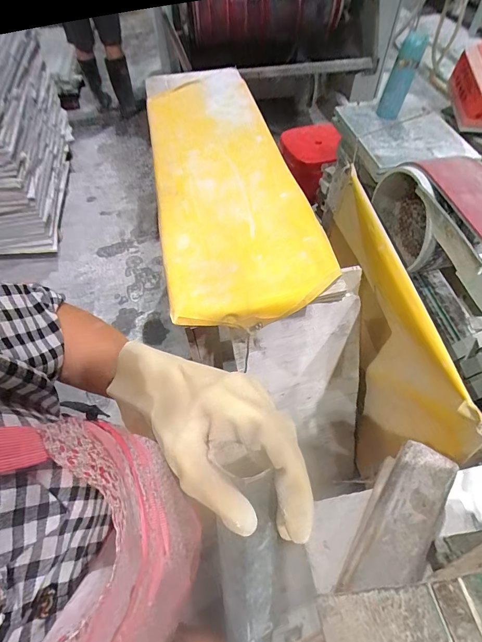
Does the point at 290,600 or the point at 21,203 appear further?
the point at 21,203

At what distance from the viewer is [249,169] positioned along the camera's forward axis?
846mm

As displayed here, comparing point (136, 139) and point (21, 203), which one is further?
point (136, 139)

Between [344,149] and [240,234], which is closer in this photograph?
[240,234]

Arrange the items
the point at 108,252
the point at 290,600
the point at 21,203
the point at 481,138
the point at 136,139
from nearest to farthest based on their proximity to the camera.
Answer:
the point at 290,600 < the point at 481,138 < the point at 21,203 < the point at 108,252 < the point at 136,139

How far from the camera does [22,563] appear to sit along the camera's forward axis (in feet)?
0.624

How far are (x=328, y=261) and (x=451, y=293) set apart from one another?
1.730ft

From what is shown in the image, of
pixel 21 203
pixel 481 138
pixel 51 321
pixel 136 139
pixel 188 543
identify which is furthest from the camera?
pixel 136 139

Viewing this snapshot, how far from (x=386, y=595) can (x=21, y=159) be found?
5.167 ft

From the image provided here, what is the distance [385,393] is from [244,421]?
747 mm

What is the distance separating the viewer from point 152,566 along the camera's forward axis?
1.413 ft

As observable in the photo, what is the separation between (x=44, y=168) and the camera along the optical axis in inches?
62.64

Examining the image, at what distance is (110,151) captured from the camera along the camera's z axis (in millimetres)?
2461

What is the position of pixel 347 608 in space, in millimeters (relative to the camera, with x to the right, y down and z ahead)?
(69, 185, 220)

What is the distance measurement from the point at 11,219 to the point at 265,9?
5.627 ft

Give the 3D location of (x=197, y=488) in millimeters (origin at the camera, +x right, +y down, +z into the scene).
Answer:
(-24, 90, 184)

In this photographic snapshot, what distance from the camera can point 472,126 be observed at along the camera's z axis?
42.89 inches

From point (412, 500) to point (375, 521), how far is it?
0.179ft

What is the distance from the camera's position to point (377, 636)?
0.205m

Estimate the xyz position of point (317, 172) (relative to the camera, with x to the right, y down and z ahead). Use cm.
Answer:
(33.6, -65.5, 151.3)

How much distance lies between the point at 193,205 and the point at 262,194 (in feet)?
0.522

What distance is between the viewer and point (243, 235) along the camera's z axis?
2.274 ft

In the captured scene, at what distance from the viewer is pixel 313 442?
1010 millimetres
